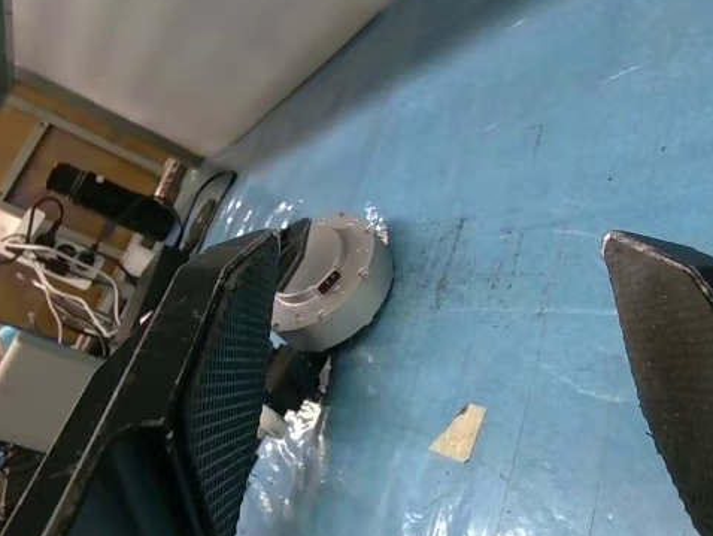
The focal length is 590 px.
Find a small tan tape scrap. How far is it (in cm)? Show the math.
Position in the image: (455, 444)
Edge pixels: (448, 456), (469, 404)
Apparent span = sqrt((469 - 448)^2 + (456 - 404)^2) = 56 px
True span ≈ 2.4 cm
Distance from the camera = focal length * true span / apparent span = 590 * 2.4 / 56 = 25.3 cm
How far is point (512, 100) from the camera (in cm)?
35.6
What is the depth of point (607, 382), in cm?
21.0
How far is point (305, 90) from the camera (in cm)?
84.3
